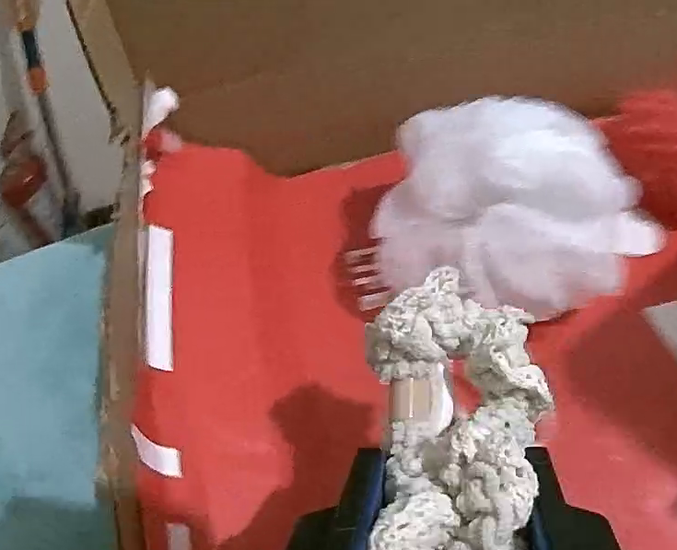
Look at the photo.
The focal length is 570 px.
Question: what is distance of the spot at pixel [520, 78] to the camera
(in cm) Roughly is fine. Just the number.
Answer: 25

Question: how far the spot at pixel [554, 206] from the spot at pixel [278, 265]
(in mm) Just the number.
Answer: 115

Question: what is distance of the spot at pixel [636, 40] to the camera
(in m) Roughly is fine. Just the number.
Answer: 0.24

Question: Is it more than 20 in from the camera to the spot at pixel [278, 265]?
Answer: No

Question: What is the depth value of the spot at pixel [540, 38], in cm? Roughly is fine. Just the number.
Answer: 24

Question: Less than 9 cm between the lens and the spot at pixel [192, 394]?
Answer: No

